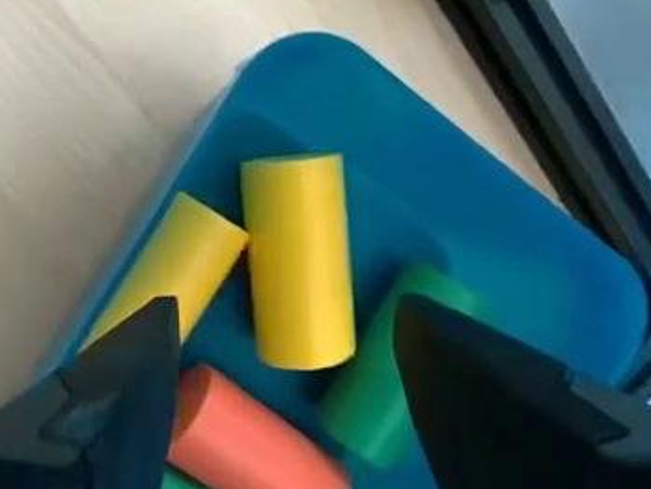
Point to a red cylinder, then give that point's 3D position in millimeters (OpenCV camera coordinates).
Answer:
[258,448], at (-20, 59, 177)

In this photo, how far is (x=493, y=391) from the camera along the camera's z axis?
0.257ft

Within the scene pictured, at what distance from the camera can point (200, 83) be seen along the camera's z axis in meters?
0.182

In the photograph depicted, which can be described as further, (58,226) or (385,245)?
(385,245)

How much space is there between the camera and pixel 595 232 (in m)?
0.246

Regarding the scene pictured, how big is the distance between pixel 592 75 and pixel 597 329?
0.343ft

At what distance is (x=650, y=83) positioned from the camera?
0.251 metres

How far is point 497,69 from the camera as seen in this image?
220 millimetres

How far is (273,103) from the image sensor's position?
18.7 centimetres

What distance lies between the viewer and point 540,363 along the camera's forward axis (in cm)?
8.3

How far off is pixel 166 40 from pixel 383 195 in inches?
3.35

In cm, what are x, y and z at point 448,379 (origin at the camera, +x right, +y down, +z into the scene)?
(1.7, 1.9, 8.9)

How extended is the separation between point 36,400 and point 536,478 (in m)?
0.056

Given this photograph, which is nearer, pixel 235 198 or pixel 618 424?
pixel 618 424

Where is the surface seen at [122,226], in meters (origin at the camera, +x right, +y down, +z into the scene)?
(-0.062, -0.005, 0.180)

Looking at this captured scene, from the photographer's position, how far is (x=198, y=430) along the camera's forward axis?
168 millimetres

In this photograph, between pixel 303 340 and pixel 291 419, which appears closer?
pixel 303 340
